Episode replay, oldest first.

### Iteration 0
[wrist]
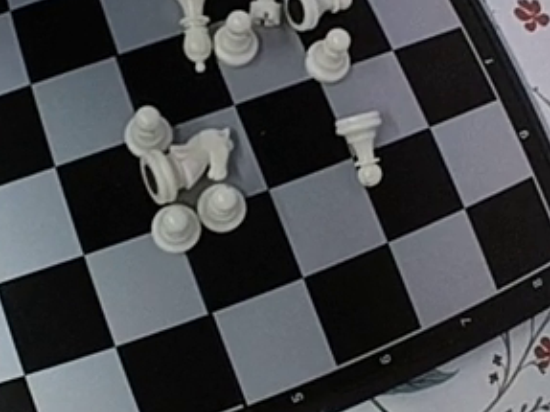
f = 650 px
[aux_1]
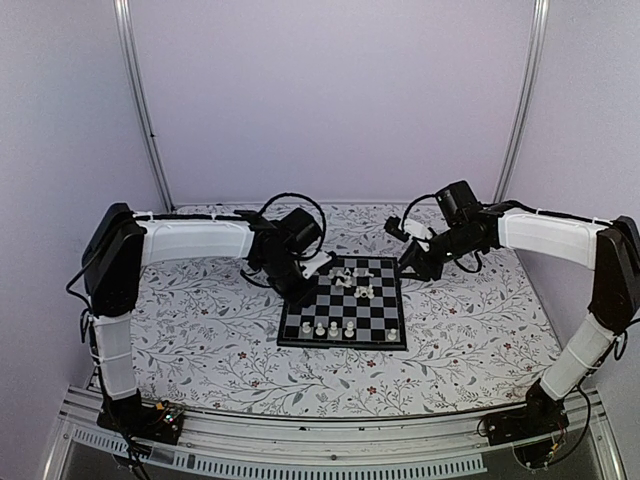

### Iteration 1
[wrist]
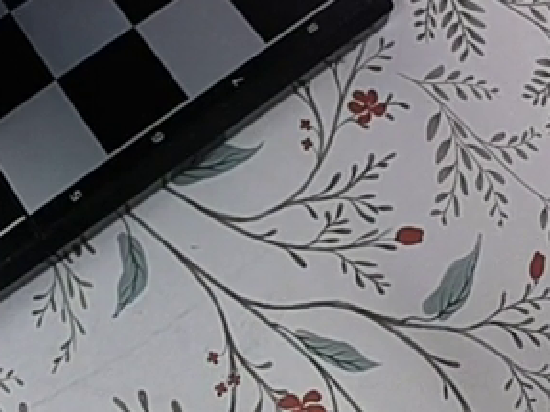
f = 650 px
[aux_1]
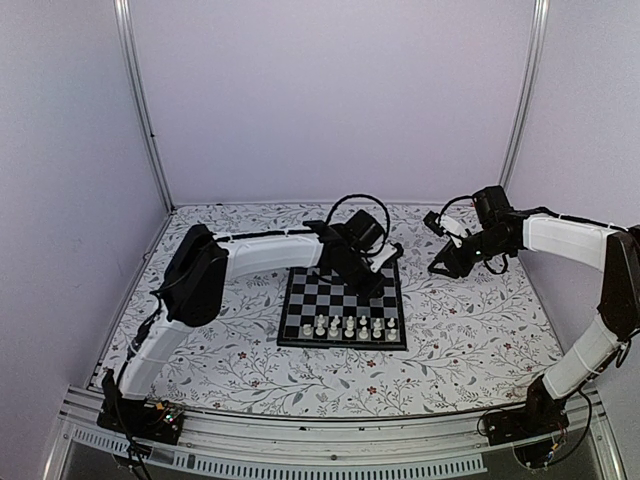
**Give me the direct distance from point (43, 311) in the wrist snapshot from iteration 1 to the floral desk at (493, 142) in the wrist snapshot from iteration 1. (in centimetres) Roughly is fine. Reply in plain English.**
From point (43, 311) in the wrist snapshot from iteration 1 to the floral desk at (493, 142) in the wrist snapshot from iteration 1 it is 17cm.

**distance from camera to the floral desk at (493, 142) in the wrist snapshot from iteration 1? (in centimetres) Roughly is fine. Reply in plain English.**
The image puts the floral desk at (493, 142) in the wrist snapshot from iteration 1 at a depth of 23cm.


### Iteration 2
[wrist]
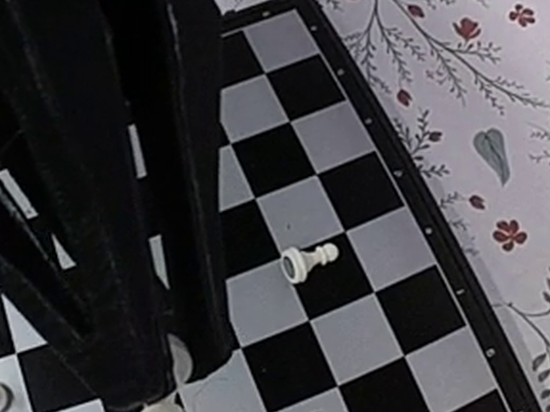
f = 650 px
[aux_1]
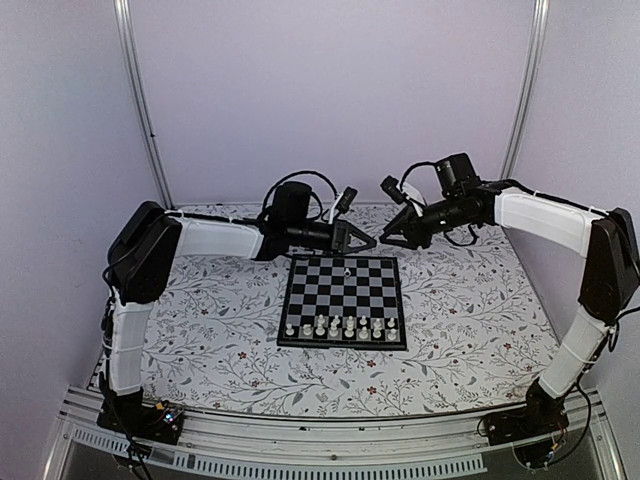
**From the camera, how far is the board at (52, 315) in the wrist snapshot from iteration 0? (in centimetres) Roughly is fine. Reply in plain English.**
Measured from the camera, the board at (52, 315) in the wrist snapshot from iteration 0 is 20cm away.

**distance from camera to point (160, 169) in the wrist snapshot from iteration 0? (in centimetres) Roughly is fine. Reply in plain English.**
Looking through the camera, point (160, 169) in the wrist snapshot from iteration 0 is about 20cm away.

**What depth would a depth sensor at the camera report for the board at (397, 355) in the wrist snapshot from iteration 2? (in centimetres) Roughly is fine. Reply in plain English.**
The board at (397, 355) in the wrist snapshot from iteration 2 is at a depth of 28cm.

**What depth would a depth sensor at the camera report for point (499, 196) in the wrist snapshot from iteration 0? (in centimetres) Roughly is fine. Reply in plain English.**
The camera sees point (499, 196) in the wrist snapshot from iteration 0 at a depth of 23cm.

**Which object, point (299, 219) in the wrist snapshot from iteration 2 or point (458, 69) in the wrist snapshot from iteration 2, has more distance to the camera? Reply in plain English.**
Of the pair point (299, 219) in the wrist snapshot from iteration 2 and point (458, 69) in the wrist snapshot from iteration 2, the one farther out is point (458, 69) in the wrist snapshot from iteration 2.

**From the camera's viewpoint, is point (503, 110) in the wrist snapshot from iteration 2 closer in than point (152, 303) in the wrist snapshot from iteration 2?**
No.

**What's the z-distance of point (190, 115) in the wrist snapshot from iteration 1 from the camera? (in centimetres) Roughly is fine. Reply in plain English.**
The range from the camera to point (190, 115) in the wrist snapshot from iteration 1 is 20cm.

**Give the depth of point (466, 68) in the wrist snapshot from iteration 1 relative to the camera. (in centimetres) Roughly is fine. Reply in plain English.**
The distance between the camera and point (466, 68) in the wrist snapshot from iteration 1 comes out to 23cm.

